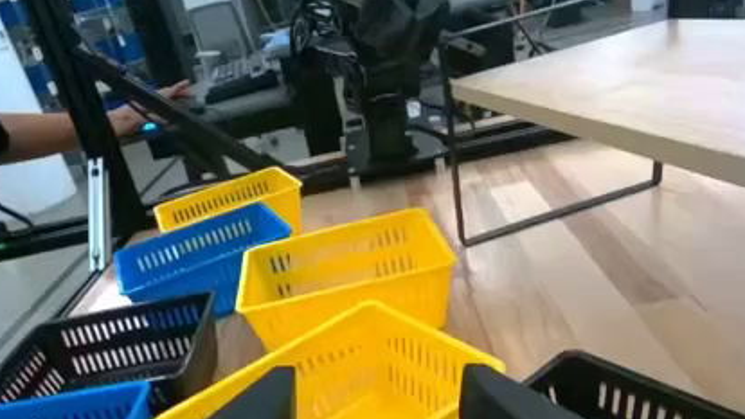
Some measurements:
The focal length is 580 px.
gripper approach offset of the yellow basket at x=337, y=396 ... 23 cm
